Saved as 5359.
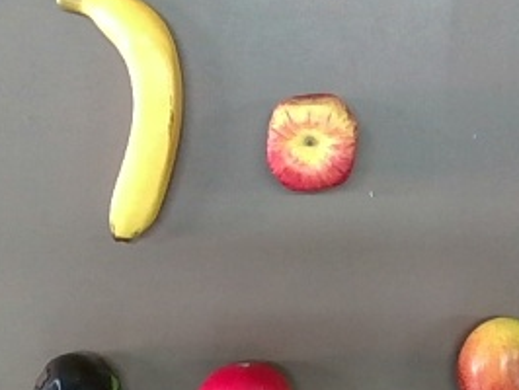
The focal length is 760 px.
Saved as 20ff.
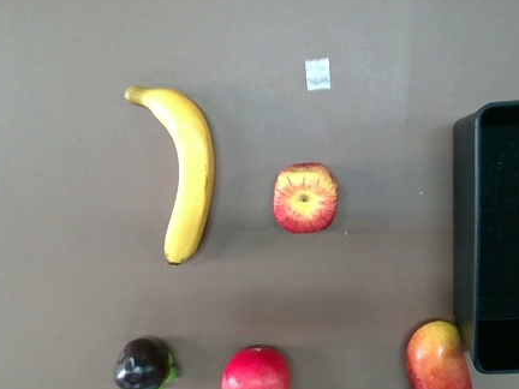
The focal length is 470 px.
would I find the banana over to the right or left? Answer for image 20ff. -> left
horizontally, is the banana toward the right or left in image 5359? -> left
